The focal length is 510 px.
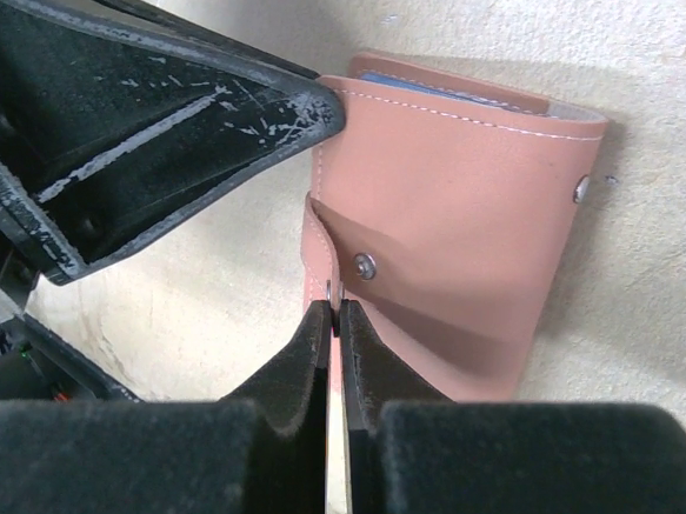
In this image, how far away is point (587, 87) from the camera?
118 millimetres

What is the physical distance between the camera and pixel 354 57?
15.0cm

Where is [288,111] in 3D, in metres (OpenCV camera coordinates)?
(-0.014, -0.038, 0.135)

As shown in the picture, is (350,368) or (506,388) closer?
(350,368)

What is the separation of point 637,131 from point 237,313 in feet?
0.598

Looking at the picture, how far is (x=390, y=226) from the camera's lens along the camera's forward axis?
5.72 inches

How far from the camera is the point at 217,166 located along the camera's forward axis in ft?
0.452

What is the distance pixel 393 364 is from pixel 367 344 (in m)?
0.012

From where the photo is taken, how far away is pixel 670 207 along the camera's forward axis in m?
0.117

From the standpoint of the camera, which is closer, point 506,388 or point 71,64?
point 71,64

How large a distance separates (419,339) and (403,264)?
0.023m

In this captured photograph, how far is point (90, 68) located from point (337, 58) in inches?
2.80

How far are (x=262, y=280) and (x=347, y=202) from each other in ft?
0.267

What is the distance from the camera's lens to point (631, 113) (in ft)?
0.375

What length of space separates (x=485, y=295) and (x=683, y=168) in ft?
0.174

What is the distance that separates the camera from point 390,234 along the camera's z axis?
0.146 metres

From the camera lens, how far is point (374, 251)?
0.152m

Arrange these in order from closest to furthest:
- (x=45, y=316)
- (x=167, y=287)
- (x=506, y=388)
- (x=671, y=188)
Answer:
(x=671, y=188), (x=506, y=388), (x=167, y=287), (x=45, y=316)

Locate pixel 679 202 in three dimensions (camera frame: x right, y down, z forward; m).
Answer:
(0.076, -0.012, 0.115)

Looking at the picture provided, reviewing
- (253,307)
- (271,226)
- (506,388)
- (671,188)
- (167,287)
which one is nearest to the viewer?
(671,188)

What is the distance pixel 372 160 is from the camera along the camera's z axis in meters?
0.143

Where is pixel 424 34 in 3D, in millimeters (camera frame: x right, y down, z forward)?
(22, -59, 136)
